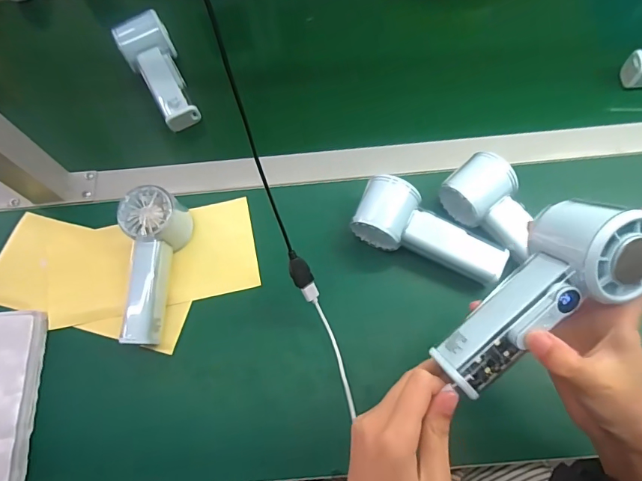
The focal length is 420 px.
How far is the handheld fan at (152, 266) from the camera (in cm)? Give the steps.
Edge pixels: (154, 185), (157, 346)
Physical size: about 16.2 cm
Apparent size = sqrt((157 - 154)^2 + (346 - 185)^2) = 161 px
Depth = focal length * physical size / apparent size = 420 * 16.2 / 161 = 42.3 cm
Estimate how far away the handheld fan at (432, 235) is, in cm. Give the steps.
Edge pixels: (360, 201), (507, 263)
Physical size: about 15.6 cm
Apparent size = sqrt((507 - 360)^2 + (263 - 201)^2) = 160 px
Depth = focal length * physical size / apparent size = 420 * 15.6 / 160 = 41.0 cm
